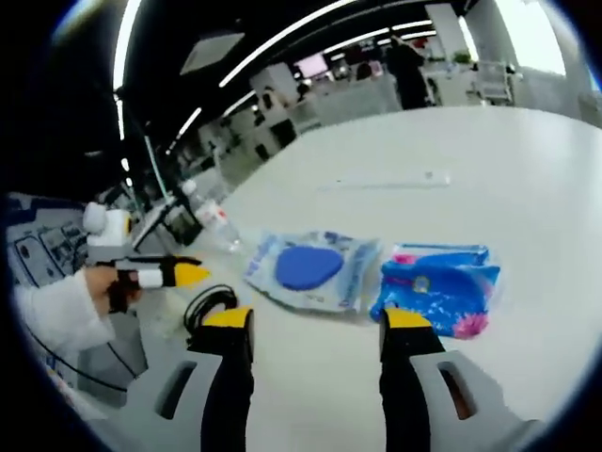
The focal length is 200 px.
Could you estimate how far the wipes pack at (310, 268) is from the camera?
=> 26.4 centimeters
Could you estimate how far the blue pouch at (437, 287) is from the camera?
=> 16.7 centimeters
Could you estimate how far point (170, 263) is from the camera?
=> 20.7 centimeters
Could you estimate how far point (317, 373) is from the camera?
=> 16.1 centimeters
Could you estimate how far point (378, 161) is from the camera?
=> 44.2 centimeters
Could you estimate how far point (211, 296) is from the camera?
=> 30.8 centimeters
